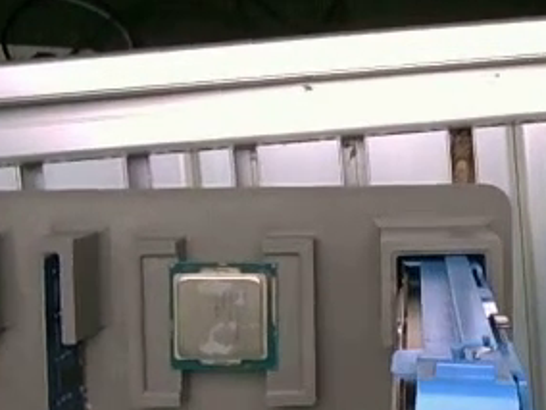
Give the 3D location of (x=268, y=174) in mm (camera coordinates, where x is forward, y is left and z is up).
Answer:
(286, 1, 12)

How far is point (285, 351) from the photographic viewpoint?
274 millimetres

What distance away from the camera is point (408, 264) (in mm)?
233

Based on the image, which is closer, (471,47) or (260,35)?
(471,47)

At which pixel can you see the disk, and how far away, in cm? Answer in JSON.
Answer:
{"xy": [454, 333], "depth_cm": 16.3}

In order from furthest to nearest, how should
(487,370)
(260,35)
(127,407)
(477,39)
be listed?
(260,35) > (127,407) > (477,39) > (487,370)

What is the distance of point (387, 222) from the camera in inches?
10.45

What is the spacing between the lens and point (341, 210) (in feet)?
0.90

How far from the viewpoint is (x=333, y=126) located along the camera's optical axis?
281 mm

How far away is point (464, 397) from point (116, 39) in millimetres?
1101

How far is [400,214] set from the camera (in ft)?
0.88

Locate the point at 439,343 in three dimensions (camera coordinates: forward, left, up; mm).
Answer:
(157, -35, -29)

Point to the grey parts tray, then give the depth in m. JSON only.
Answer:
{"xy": [22, 218], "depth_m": 0.293}

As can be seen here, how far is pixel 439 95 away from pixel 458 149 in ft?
0.07

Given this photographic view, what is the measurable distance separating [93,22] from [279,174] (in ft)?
3.13

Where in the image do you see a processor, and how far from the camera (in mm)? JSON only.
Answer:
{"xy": [222, 314], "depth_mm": 273}

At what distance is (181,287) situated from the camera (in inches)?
10.81

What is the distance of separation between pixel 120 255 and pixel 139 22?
3.033 feet

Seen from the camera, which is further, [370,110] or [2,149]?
[2,149]

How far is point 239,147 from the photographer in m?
0.29
